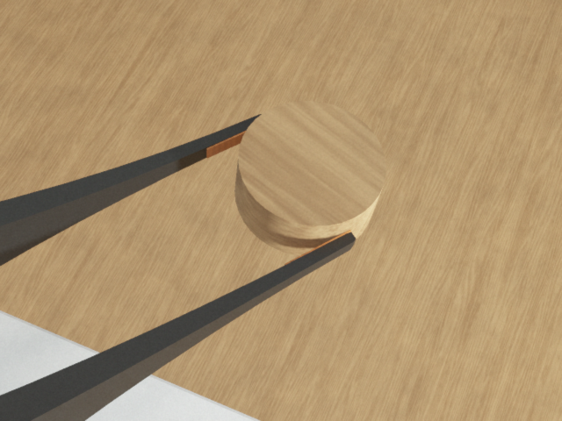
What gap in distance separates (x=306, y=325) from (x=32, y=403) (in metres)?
1.110

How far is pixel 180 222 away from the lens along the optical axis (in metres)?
1.431

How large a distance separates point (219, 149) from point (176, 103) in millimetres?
1289

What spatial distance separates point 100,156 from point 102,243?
173 millimetres

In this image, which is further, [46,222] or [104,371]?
[46,222]

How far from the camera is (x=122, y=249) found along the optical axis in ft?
4.641

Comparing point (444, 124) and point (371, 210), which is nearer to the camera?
point (371, 210)

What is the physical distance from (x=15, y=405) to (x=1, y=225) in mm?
56

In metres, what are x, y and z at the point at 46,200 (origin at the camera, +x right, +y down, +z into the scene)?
(-0.070, -0.003, 0.261)

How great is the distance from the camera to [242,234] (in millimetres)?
1410

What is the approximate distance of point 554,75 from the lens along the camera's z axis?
4.973 feet

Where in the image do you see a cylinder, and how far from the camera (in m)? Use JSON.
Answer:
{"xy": [307, 175], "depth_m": 0.272}

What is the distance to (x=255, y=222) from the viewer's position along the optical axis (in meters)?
0.276

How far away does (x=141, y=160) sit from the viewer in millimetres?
276

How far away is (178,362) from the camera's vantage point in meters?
1.310

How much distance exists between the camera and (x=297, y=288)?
1354mm

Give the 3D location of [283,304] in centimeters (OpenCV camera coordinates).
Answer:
(0.3, 14.6, 134.3)
